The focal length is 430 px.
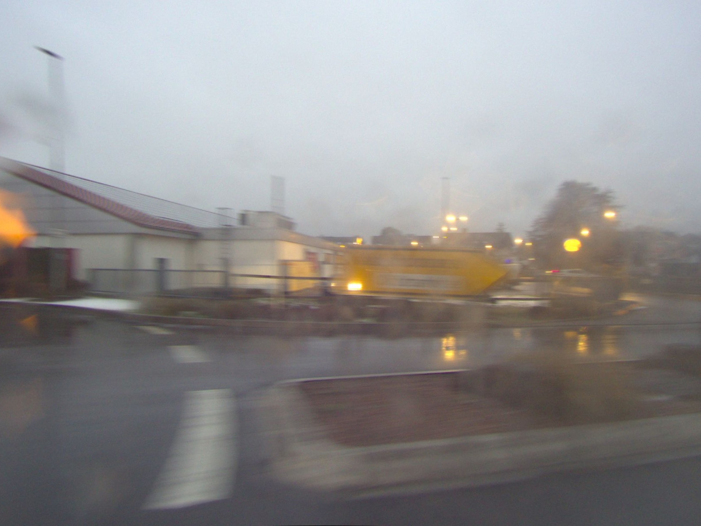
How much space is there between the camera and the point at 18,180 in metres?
22.1

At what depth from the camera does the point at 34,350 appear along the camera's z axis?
15.4 metres

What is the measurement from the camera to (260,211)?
94.3 ft

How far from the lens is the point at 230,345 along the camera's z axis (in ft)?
36.6

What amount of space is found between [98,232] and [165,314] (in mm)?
12847

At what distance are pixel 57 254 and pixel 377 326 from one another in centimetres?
1195

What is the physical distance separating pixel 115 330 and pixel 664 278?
34030mm

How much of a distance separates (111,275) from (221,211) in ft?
24.4

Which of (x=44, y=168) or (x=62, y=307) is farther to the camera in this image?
(x=44, y=168)

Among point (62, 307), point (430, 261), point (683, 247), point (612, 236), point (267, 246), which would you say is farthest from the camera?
point (612, 236)

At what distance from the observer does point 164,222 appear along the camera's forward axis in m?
24.7

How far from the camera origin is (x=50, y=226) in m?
14.7

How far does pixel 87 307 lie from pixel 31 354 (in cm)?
477

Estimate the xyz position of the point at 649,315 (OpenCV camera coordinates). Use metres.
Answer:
(9.94, 1.70, 14.89)

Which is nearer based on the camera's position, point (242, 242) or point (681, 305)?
point (681, 305)

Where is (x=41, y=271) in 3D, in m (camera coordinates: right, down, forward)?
(-11.46, 0.29, 15.42)

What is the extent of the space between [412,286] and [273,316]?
298 inches

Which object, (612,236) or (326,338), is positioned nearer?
(326,338)

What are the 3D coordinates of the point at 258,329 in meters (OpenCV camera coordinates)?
(-2.30, 1.59, 10.60)

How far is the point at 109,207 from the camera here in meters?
21.9

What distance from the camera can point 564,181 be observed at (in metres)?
4.05

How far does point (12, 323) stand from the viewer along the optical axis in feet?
49.5

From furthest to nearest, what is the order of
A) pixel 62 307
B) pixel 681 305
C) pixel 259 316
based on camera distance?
pixel 62 307, pixel 259 316, pixel 681 305
